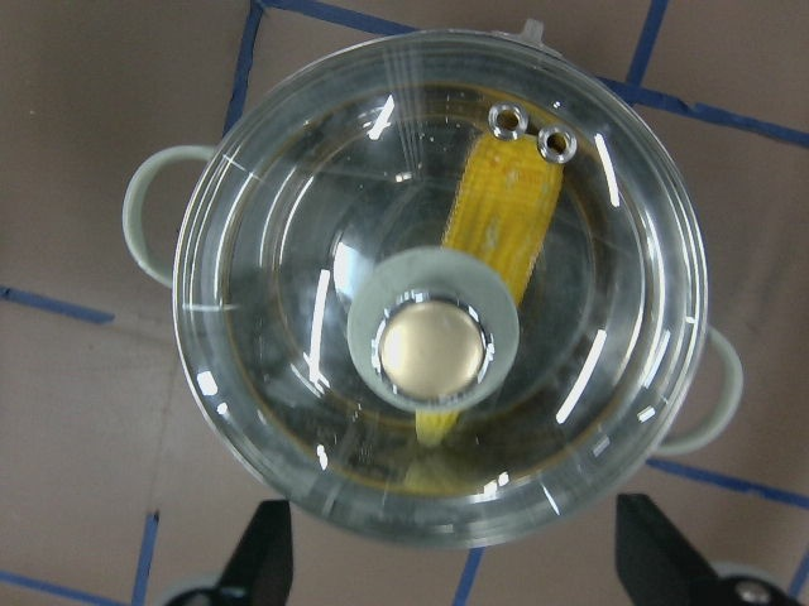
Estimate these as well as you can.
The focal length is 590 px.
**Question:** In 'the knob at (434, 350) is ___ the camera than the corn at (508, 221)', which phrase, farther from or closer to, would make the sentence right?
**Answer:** Closer to

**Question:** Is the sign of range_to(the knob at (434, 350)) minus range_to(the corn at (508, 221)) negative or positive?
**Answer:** Negative

